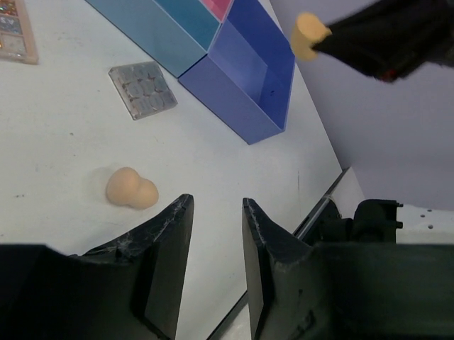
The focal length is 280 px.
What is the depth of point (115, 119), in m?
0.32
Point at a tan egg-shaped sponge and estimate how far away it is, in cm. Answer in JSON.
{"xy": [126, 189], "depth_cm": 27.8}
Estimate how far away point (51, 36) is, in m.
0.29
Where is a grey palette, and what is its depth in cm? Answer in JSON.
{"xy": [140, 84], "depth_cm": 34.9}
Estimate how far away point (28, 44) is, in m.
0.27
